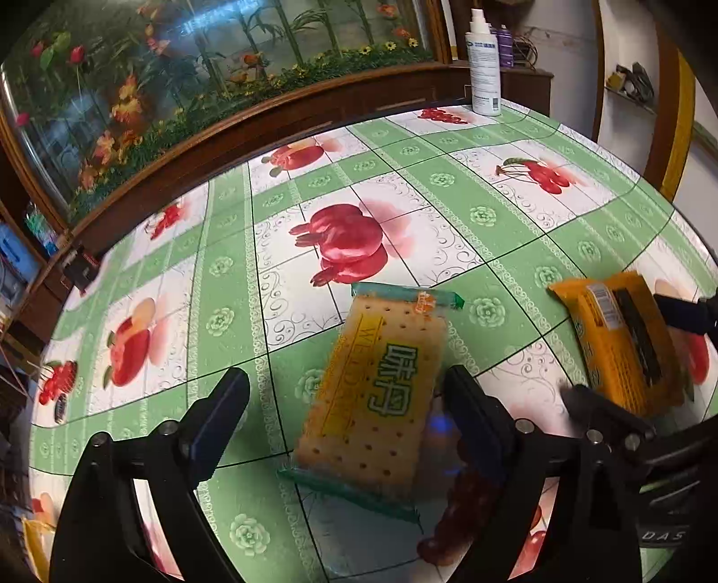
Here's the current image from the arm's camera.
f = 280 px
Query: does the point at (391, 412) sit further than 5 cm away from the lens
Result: Yes.
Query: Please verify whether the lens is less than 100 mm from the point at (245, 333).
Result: No.
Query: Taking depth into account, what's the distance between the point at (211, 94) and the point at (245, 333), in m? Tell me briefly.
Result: As the crow flies, the point at (211, 94) to the point at (245, 333) is 1.040 m.
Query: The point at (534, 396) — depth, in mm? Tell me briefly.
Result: From the viewpoint of this photo, the point at (534, 396) is 101 mm away.
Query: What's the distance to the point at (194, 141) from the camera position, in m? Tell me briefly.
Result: The point at (194, 141) is at a depth of 0.754 m.
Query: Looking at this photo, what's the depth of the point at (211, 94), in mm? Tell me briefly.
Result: Seen from the camera, the point at (211, 94) lies at a depth of 731 mm.
